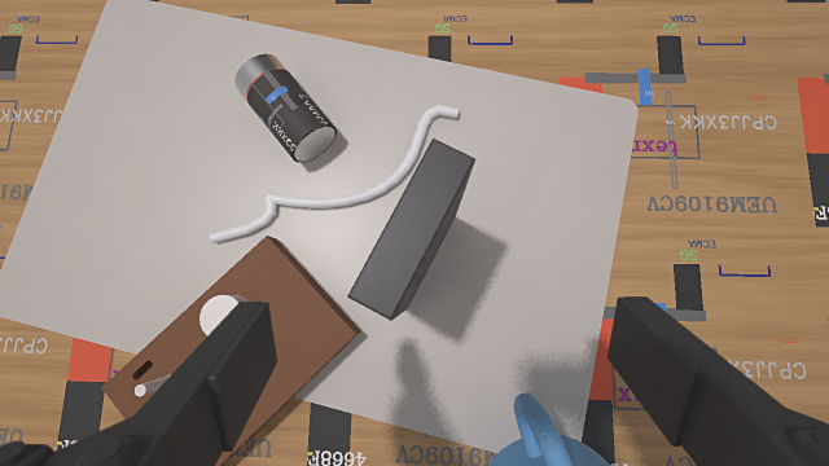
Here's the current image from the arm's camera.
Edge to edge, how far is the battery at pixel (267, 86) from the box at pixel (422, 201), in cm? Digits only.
7.5

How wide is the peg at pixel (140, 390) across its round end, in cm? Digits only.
0.6

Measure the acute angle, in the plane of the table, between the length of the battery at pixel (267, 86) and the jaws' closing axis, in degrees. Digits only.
51

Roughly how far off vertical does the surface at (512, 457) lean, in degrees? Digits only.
0

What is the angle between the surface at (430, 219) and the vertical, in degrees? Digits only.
90

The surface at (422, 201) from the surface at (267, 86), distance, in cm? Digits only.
15.1

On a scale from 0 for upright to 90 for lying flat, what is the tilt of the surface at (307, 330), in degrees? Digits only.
90

